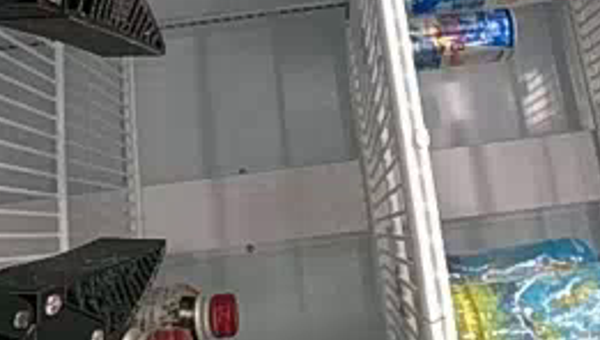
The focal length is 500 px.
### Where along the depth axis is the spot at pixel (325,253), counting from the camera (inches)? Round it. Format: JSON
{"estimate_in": 24}

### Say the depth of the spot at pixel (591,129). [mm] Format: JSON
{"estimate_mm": 568}

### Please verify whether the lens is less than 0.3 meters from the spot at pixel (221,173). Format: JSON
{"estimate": false}

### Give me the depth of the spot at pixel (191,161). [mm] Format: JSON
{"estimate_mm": 630}

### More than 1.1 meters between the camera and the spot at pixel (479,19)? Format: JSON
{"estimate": false}

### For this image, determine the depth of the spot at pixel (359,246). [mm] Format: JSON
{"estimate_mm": 600}

